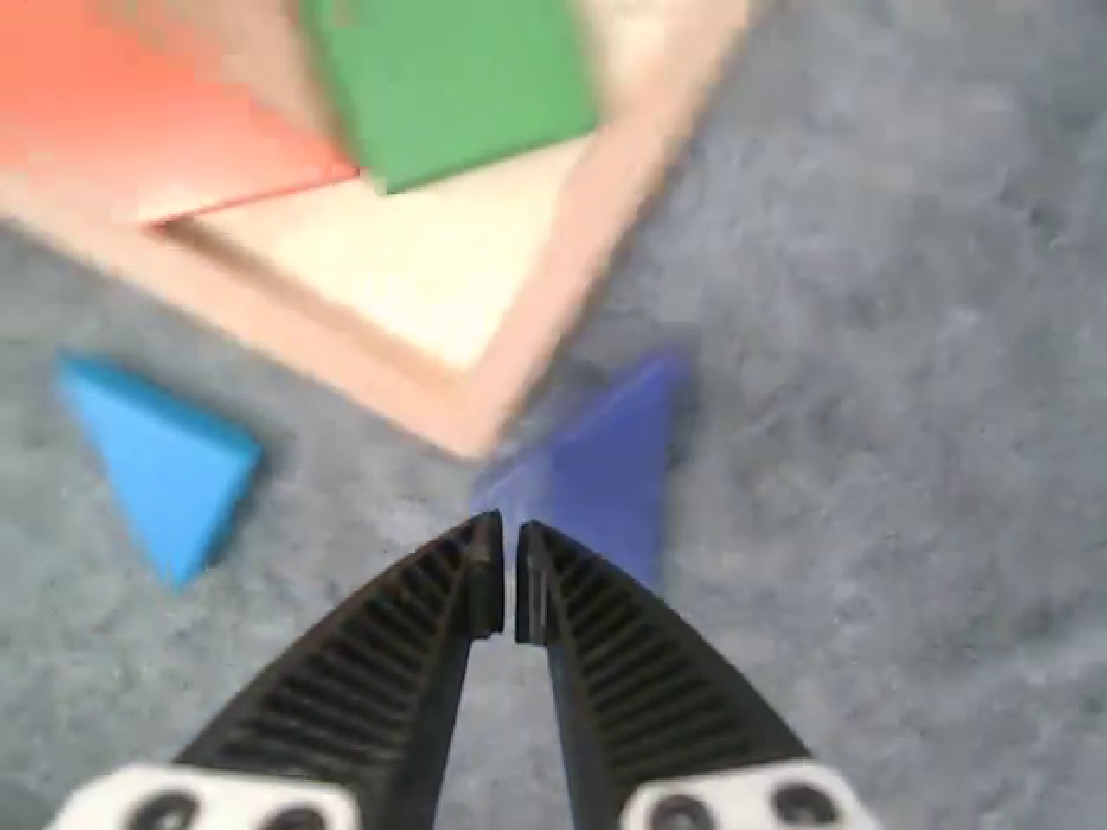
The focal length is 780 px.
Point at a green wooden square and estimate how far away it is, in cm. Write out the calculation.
Location: (447, 87)
Opposite edges: (332, 100), (576, 31)
Span in the image = √((576 − 332)² + (100 − 31)²) = 254 px
True span ≈ 3.7 cm
Depth = focal length × true span ÷ span in the image = 780 × 3.7 ÷ 254 = 11.4 cm
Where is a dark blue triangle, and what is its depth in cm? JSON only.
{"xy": [590, 479], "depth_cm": 14.3}
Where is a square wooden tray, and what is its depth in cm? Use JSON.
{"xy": [424, 301], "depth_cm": 13.3}
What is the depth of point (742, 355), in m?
0.144
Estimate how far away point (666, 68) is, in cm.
11.9
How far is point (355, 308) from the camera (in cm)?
13.2
